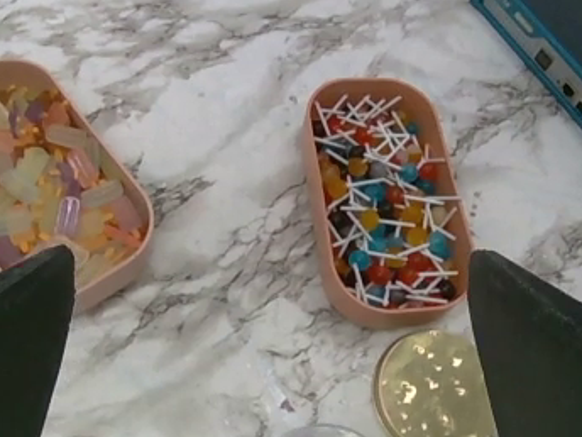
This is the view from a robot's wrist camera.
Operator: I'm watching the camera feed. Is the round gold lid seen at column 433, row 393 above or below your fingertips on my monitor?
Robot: below
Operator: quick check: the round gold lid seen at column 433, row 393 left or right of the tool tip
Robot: right
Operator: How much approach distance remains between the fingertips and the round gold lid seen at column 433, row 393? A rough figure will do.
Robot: about 4 in
